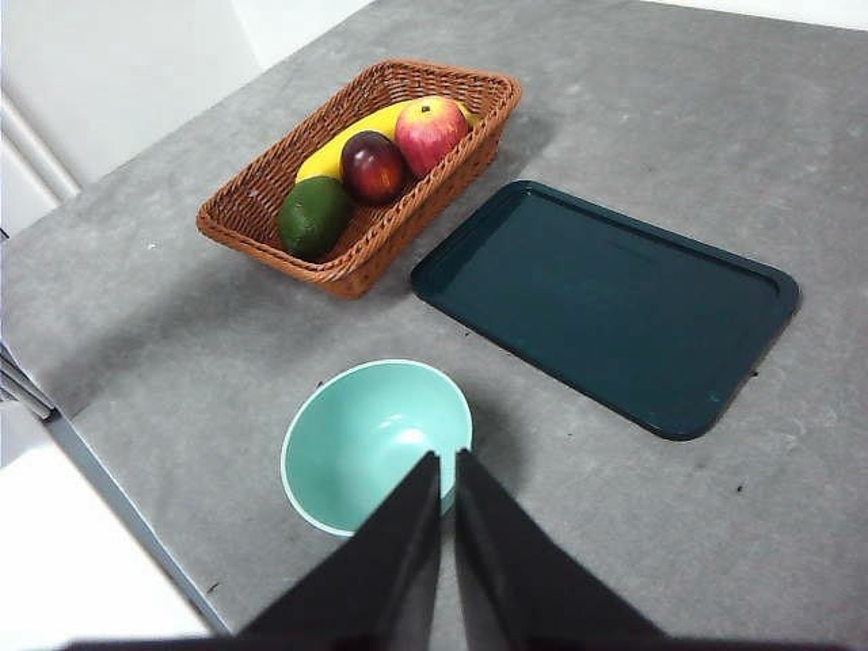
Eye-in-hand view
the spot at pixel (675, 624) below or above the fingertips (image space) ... below
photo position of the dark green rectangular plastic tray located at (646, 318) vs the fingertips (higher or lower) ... higher
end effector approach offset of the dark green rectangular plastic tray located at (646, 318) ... 318 millimetres
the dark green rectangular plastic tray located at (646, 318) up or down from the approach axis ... down
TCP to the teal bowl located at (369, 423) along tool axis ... 269 millimetres
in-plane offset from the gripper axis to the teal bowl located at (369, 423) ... left by 53 millimetres, down by 148 millimetres
